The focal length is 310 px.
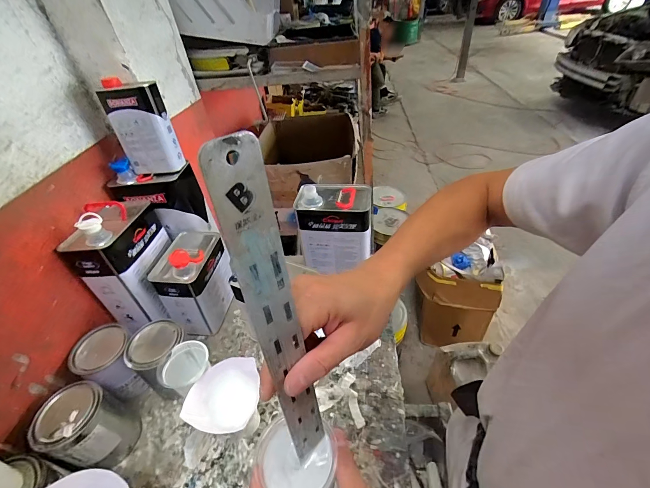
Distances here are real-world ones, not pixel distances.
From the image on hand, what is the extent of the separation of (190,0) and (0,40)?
0.469 metres

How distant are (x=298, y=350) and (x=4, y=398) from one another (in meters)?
0.576

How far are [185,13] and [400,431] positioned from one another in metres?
1.117

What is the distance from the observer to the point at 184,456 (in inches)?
21.67

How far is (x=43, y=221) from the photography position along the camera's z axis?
0.553 metres

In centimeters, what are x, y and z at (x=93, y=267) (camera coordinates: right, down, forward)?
(-44.5, 4.6, 58.9)

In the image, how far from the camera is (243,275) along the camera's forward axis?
170mm

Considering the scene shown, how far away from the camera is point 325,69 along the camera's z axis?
893 mm

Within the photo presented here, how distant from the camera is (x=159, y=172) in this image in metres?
0.700

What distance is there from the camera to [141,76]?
64.6 cm

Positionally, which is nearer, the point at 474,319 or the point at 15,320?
the point at 15,320

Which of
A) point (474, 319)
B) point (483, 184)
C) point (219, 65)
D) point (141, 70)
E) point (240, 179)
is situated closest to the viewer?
point (240, 179)

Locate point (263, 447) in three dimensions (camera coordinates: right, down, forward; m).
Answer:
(-0.060, 0.197, 0.296)

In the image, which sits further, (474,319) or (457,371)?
(474,319)

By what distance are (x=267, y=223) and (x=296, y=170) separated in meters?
0.914

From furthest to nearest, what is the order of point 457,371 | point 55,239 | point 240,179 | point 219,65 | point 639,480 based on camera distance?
point 457,371 → point 219,65 → point 55,239 → point 639,480 → point 240,179

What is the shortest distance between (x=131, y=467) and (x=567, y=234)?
75.6 centimetres

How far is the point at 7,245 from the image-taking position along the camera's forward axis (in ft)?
1.591

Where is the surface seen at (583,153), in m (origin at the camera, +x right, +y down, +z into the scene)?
(0.237, -0.083, 0.280)

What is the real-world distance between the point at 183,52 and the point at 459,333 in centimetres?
145.9

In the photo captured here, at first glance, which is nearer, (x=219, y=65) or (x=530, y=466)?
(x=530, y=466)

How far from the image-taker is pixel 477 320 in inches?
52.68

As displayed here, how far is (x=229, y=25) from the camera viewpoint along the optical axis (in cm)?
85.4
